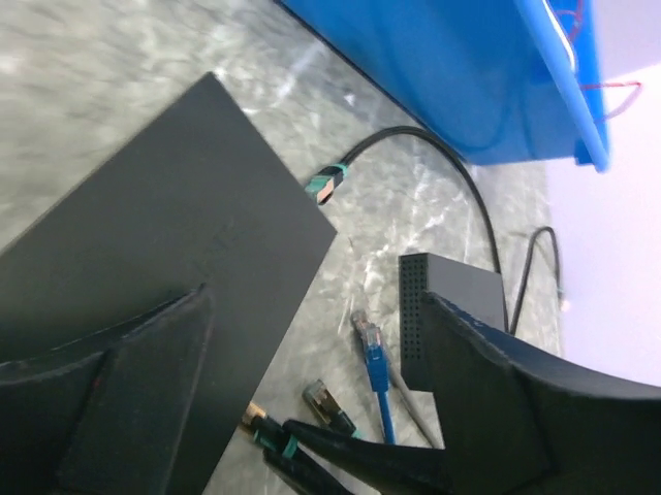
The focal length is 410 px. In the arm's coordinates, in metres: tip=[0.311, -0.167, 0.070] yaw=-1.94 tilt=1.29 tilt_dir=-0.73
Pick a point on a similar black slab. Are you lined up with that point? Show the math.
Similar black slab: at (196, 205)
Spot straight below the gripper: (260, 302)
Error right in the image ~ -0.033 m
Error up in the image ~ 0.035 m
Image right, in the arm's axes = (cos(yaw), sin(yaw)) = (cos(-1.94), sin(-1.94)) = (-0.361, -0.933)
Image up, in the arm's axes = (-sin(yaw), cos(yaw)) = (0.933, -0.361)
Move = error right * image right + error up * image up = -0.033 * (-0.361, -0.933) + 0.035 * (0.933, -0.361) = (0.045, 0.018) m
Target = tip + move = (0.311, -0.167) + (0.045, 0.018) = (0.356, -0.149) m
Length of the move = sqrt(0.045**2 + 0.018**2) = 0.048 m
Lined up (within 0.02 m)? 0.048 >= 0.02, so no
